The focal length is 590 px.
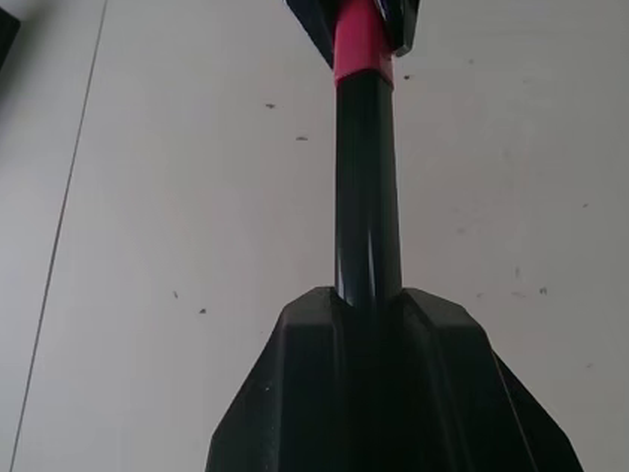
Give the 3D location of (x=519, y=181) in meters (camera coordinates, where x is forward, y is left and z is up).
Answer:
(0.170, -0.058, 0.016)

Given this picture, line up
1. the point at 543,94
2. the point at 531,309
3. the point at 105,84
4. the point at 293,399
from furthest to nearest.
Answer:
the point at 105,84 → the point at 543,94 → the point at 531,309 → the point at 293,399

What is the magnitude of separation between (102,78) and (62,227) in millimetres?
103

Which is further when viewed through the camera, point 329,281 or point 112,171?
point 112,171

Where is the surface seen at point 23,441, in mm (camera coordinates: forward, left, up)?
(242, 123, -87)

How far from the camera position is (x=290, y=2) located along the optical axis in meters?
0.117

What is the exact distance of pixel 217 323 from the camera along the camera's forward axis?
207mm

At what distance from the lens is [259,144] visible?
0.783ft

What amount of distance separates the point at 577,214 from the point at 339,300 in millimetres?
94

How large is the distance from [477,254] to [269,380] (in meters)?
0.111

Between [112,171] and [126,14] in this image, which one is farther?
[126,14]

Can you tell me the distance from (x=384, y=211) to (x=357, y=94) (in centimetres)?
2.4

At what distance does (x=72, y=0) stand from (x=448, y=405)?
0.471 meters

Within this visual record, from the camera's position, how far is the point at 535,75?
0.182 m

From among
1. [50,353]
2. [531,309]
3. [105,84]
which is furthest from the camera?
[105,84]

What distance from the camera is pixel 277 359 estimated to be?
0.230 ft

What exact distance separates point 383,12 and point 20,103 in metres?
0.372

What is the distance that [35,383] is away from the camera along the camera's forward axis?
10.02 inches

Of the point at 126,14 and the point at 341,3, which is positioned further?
the point at 126,14

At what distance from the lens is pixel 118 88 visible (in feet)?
1.098

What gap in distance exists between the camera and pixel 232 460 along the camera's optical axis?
0.063 meters

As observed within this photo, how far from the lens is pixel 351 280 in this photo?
0.093 metres

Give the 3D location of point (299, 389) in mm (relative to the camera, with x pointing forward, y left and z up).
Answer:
(66, 2, -17)
